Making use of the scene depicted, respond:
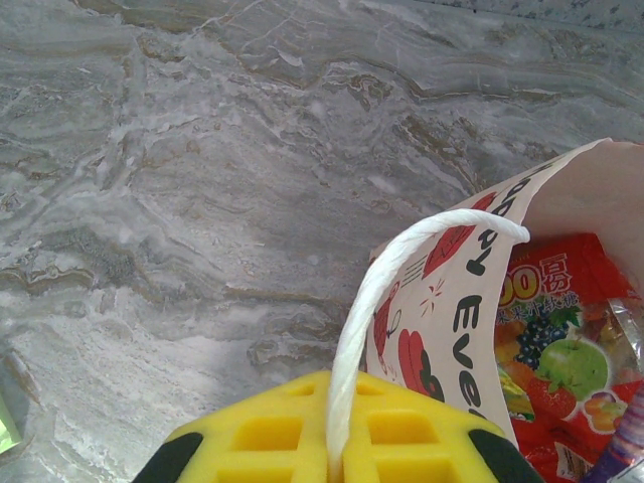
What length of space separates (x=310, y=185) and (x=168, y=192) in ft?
0.460

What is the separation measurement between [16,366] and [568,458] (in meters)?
0.411

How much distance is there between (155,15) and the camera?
1.427ft

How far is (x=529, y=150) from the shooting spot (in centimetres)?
47.7

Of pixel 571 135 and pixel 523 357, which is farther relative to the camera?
pixel 571 135

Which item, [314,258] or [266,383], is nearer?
[266,383]

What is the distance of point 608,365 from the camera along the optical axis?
0.740 feet

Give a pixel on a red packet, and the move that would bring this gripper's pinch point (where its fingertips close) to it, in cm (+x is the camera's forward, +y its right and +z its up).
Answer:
[564, 343], offset (15.1, 14.6, -2.8)

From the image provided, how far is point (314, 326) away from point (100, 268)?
0.201 metres

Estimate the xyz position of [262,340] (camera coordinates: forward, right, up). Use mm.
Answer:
(361, -59, -90)

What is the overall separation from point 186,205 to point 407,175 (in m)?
0.234

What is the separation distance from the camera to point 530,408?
0.802ft

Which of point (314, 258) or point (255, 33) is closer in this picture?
point (314, 258)

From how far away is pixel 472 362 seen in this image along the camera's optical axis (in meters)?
0.123

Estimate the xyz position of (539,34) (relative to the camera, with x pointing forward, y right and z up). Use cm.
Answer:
(53.5, 29.2, 28.4)

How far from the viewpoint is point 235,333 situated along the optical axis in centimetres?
35.9

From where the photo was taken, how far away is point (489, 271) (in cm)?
12.8

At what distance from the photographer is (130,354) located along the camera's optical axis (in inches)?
13.32
